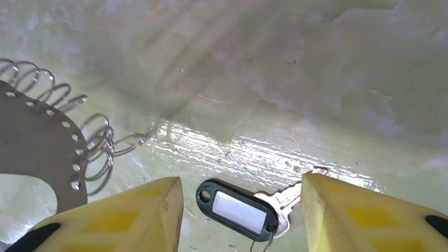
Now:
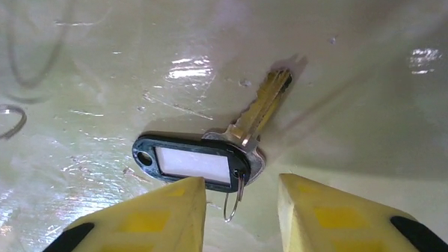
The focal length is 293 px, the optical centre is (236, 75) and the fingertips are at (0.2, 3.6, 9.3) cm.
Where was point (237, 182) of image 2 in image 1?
[267, 234]
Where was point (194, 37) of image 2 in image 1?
[277, 132]
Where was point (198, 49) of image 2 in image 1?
[277, 140]
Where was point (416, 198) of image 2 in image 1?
out of view
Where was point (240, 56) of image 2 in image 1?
[301, 152]
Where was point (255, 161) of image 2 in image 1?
[283, 223]
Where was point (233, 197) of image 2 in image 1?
[261, 245]
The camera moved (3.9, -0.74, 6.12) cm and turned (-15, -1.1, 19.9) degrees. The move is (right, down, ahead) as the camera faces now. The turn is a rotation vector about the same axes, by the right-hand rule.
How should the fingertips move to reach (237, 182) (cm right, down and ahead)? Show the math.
Match in image 1: (267, 234)
Lens distortion: small
Corrected for the turn = (267, 234) rotated by (15, 1.1, -19.9) degrees = (305, 128)
Shift in x = 305 − 237 = 68 px
Pixels from centre = 305 − 236 = 69 px
Depth = (focal length × move right − pixels from centre × move ahead) / shift = (293 × 3.9 − 69 × 6.12) / 68 = (1142.7 − 422.28) / 68 = 720.42 / 68 = 10.6 cm
Right of the camera = (x − centre x) × depth / focal length = (237 − 236) × 10.6 / 293 = 0.0 cm
Down from the camera = (y − centre y) × depth / focal length = (182 − 75) × 10.6 / 293 = 3.9 cm
Offset = (right, down, depth) − fingertips = (0.0, 3.9, 10.6) − (0.2, 3.6, 9.3) = (-0.2, 0.3, 1.3) cm
Between the fingers? maybe
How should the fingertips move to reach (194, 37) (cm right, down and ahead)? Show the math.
Match in image 1: (277, 132)
Lens distortion: small
Corrected for the turn = (277, 132) rotated by (15, 1.1, -19.9) degrees = (286, 38)
Shift in x = 286 − 194 = 92 px
Pixels from centre = 286 − 236 = 50 px
Depth = (focal length × move right − pixels from centre × move ahead) / shift = (293 × 3.9 − 50 × 6.12) / 92 = (1142.7 − 306) / 92 = 836.7 / 92 = 9.1 cm
Right of the camera = (x − centre x) × depth / focal length = (194 − 236) × 9.1 / 293 = -1.3 cm
Down from the camera = (y − centre y) × depth / focal length = (37 − 75) × 9.1 / 293 = -1.2 cm
Offset = (right, down, depth) − fingertips = (-1.3, -1.2, 9.1) − (0.2, 3.6, 9.3) = (-1.5, -4.8, -0.2) cm
Between the fingers? no
